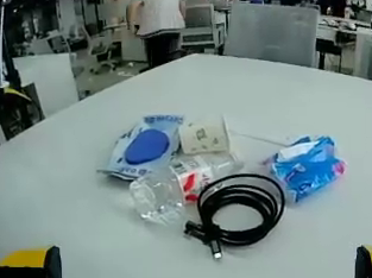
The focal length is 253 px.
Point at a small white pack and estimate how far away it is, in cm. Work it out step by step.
Location: (205, 135)
Endpoints: (179, 136), (227, 134)
Apparent size = √((227 − 179)² + (136 − 134)²) = 48 px
Real size ≈ 8.4 cm
Distance from the camera = focal length × real size ÷ apparent size = 253 × 8.4 ÷ 48 = 44.3 cm
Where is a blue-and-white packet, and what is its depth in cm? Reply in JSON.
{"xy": [143, 145], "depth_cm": 48.5}
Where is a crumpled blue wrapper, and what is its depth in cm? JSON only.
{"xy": [306, 169], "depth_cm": 37.0}
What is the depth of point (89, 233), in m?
0.321
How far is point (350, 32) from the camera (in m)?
2.373
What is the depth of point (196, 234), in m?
0.312
